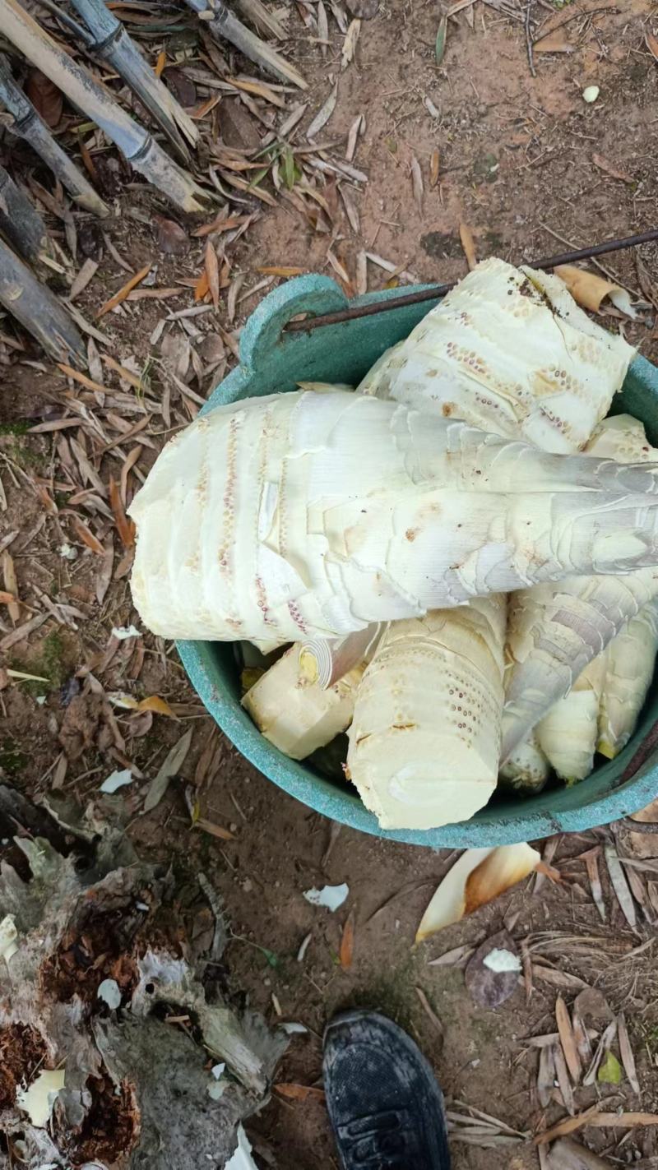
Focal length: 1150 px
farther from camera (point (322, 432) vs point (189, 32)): Point (189, 32)
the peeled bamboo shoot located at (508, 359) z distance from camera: 0.779m
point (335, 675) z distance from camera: 0.780m
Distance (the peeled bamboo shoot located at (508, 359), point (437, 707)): 0.248m
